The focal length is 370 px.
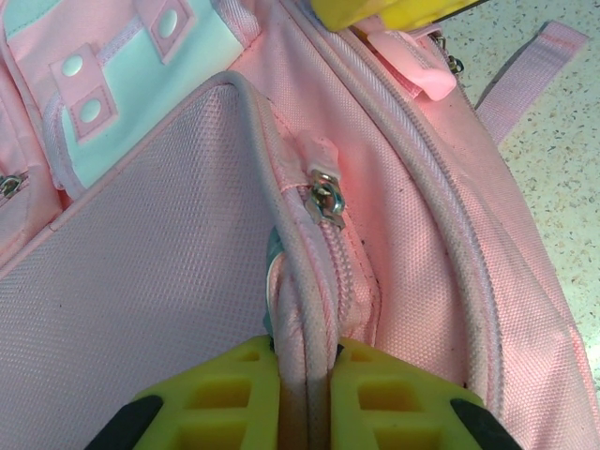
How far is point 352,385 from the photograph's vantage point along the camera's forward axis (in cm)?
6.7

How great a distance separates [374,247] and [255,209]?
0.039 m

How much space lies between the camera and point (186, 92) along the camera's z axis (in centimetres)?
15.9

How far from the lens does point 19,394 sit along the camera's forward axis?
14.0 centimetres

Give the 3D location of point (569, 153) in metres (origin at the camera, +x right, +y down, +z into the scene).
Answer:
(0.166, -0.044, 0.222)

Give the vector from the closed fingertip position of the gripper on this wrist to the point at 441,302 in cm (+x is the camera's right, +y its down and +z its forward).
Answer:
(3.5, -1.4, 0.1)

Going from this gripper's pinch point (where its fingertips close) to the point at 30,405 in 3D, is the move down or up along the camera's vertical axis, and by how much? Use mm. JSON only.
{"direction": "down", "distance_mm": 35}

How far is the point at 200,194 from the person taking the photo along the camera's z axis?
12.7cm

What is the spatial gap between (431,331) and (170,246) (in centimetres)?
9.0

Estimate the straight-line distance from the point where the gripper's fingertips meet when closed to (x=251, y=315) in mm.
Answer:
23

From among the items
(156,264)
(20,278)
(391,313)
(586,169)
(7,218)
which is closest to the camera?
(391,313)

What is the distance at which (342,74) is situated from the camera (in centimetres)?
12.9

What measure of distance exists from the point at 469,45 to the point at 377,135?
185 millimetres

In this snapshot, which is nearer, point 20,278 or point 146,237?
point 146,237

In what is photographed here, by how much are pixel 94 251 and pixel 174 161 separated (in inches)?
1.99

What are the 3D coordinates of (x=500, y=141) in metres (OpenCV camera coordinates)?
(0.127, -0.053, 0.230)

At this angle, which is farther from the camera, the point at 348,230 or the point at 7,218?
the point at 7,218

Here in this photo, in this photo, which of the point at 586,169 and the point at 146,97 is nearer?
the point at 146,97

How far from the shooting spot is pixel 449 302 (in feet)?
0.307

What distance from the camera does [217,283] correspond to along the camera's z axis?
11.7cm

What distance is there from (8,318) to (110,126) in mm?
94

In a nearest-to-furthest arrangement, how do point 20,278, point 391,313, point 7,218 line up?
1. point 391,313
2. point 20,278
3. point 7,218

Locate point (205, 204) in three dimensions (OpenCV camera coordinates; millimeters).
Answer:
(-32, -7, 126)

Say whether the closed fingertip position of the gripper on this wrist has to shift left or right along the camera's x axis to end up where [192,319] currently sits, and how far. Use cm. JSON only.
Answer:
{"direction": "left", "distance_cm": 3.6}

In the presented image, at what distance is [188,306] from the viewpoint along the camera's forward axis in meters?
0.120

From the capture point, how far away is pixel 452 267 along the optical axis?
9.6 cm

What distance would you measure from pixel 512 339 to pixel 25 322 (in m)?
0.175
